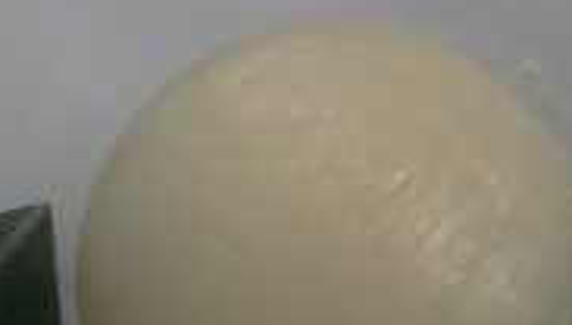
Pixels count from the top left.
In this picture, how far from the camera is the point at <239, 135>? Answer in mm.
From the lens, the point at <239, 135> is about 77 mm away.
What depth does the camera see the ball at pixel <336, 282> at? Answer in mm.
The ball at pixel <336, 282> has a depth from the camera of 72 mm.
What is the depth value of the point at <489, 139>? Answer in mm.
Along the camera's viewing axis, the point at <489, 139> is 79 mm out.
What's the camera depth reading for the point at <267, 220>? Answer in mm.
The z-distance from the camera to the point at <267, 220> is 74 mm.
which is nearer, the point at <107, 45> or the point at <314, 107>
Between the point at <107, 45> and the point at <314, 107>, the lens is nearest to the point at <314, 107>.
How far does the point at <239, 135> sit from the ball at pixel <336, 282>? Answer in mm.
Straight-line distance, the ball at pixel <336, 282> to the point at <239, 135>: 20 mm.
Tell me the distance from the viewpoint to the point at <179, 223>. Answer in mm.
From the lens, the point at <179, 223> is about 75 mm away.
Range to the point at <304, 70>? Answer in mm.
From where the picture was taken, the point at <304, 70> is about 80 mm away.
